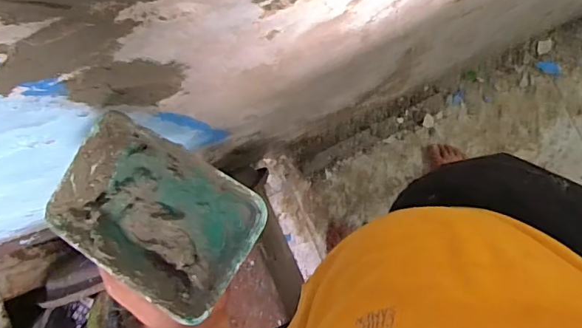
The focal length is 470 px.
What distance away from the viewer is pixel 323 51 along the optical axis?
57.1cm

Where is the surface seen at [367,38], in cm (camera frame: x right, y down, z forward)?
(10.1, -16.5, 61.4)

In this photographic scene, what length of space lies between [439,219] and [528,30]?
108.7 cm

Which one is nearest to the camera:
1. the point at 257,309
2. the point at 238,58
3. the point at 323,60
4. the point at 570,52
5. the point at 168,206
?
the point at 168,206

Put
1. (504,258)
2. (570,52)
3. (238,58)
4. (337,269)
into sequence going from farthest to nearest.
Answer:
(570,52) > (238,58) > (337,269) > (504,258)

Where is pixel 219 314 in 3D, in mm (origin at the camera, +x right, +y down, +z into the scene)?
(-62, 131, 405)

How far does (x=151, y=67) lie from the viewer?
404 mm

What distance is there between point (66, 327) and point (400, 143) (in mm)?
1086

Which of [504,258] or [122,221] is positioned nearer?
[504,258]

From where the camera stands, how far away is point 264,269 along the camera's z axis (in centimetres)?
104.6

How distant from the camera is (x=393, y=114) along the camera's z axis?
1334mm

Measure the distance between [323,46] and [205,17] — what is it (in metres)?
0.220

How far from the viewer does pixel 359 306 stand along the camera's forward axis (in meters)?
0.368

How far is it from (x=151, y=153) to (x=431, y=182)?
11.31 inches

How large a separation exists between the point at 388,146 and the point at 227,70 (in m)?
0.914

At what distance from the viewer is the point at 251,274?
1.035m

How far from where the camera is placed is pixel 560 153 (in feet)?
4.228

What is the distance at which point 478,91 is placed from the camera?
1.313 m

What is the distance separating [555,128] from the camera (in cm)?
129.0

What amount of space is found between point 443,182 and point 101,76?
0.345 meters

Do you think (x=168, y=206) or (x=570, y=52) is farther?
(x=570, y=52)

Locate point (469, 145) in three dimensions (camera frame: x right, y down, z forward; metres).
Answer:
(0.504, -0.053, 1.319)

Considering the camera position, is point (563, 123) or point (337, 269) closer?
point (337, 269)
